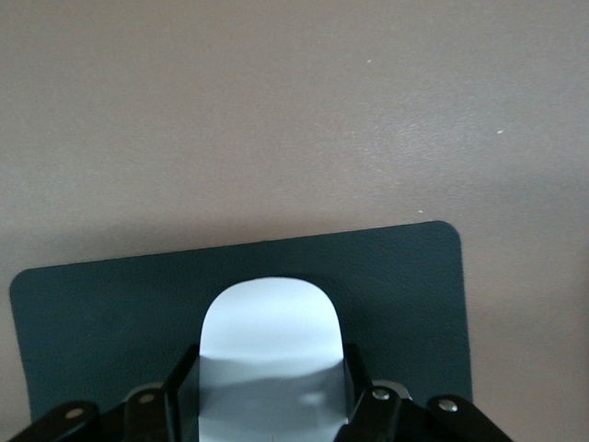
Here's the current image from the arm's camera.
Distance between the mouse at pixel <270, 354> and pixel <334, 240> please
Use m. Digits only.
0.056
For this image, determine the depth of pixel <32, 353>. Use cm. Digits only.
16.3
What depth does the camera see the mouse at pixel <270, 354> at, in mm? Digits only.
146
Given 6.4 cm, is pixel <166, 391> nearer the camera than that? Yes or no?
No
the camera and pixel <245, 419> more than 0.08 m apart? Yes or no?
Yes
